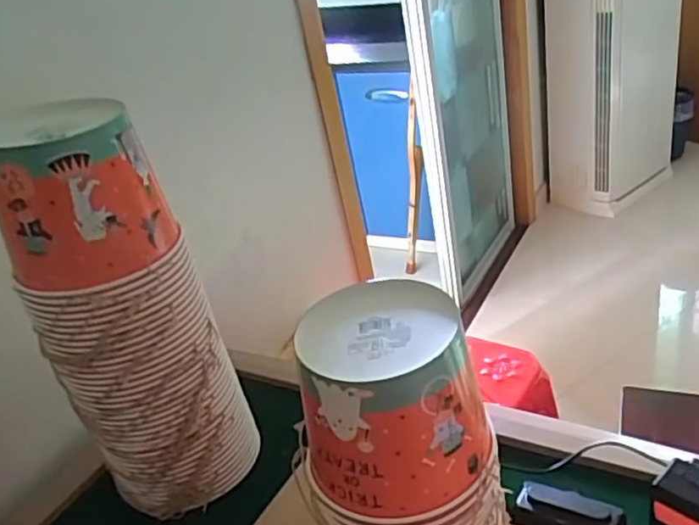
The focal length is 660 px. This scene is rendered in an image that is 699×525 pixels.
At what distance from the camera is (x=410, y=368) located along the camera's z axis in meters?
0.464

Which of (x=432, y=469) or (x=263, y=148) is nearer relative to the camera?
(x=432, y=469)

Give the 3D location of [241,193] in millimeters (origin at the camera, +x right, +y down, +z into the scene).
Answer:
(-193, -123, 1227)

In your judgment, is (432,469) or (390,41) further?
(390,41)

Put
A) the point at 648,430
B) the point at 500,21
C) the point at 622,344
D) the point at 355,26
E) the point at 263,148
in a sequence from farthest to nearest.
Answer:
the point at 355,26
the point at 500,21
the point at 622,344
the point at 263,148
the point at 648,430

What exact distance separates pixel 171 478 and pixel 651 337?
1.796 m

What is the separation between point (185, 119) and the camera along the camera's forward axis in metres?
1.202

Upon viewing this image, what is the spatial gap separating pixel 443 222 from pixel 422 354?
1.890 metres

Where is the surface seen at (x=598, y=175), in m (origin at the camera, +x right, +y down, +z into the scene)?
(1.035, -0.362, 2.664)

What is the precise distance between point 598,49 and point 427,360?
2312 mm

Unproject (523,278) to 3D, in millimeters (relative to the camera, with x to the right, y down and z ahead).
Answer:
(612, 57, 2271)

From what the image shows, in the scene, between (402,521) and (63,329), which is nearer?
(402,521)

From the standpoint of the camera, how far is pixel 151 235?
0.646 metres

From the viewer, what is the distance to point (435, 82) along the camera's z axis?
6.599ft

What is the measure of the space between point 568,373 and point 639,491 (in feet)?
4.685

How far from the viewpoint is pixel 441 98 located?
6.703 feet

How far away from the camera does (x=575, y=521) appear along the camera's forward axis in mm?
620

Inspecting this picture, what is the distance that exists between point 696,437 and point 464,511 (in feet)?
2.679

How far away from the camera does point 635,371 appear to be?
203.2cm

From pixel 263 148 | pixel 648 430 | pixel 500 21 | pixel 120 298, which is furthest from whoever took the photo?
pixel 500 21

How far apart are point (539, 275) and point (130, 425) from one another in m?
1.810

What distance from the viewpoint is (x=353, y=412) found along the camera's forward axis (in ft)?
1.551

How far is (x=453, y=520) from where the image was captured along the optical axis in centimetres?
52.6
